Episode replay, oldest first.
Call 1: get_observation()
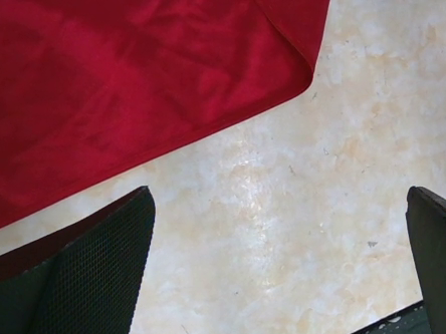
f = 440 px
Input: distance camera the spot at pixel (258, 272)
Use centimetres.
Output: roughly 38 cm
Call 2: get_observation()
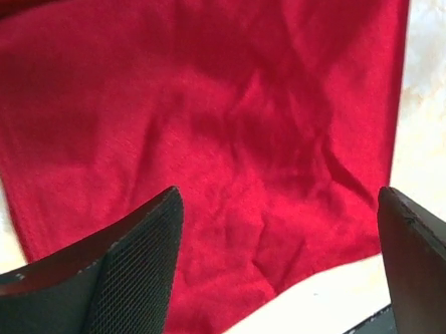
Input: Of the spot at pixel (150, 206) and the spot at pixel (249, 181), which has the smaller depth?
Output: the spot at pixel (150, 206)
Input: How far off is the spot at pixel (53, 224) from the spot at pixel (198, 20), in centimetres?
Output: roughly 11 cm
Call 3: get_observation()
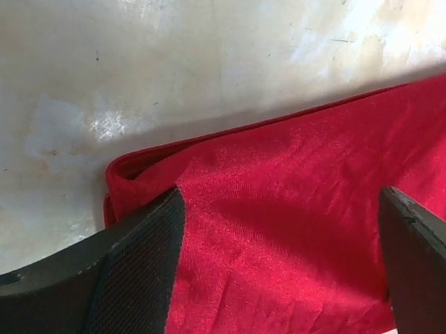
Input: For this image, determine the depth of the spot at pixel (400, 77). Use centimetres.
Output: roughly 20 cm
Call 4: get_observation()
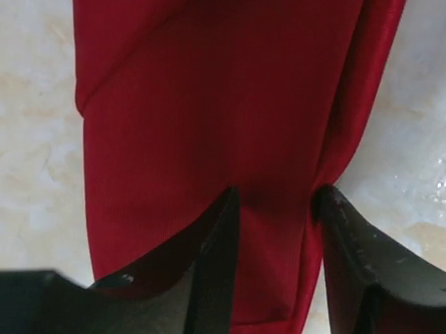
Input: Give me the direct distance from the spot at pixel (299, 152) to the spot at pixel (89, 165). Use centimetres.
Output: roughly 8 cm
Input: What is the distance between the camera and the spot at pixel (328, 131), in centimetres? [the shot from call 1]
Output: roughly 39 cm
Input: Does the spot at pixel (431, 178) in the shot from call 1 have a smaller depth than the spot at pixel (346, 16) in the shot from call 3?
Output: no
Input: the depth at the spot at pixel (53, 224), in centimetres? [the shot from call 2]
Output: roughly 20 cm
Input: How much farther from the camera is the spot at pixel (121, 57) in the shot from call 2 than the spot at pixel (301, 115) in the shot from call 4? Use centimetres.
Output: 5 cm
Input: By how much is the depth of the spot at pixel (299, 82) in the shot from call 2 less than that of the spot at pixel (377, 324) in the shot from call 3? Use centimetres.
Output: 9 cm
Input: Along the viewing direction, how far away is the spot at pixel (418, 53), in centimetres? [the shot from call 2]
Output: roughly 31 cm
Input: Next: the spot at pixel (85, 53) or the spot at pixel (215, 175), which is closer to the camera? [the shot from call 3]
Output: the spot at pixel (85, 53)
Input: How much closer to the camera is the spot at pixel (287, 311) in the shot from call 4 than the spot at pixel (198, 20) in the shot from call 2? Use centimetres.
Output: 3 cm
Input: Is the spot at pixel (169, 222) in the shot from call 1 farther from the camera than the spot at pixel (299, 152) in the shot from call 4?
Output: yes
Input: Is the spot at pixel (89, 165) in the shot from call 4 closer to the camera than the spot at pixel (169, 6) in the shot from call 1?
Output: yes
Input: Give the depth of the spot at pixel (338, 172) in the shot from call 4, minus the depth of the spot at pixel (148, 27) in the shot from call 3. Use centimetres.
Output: 2 cm
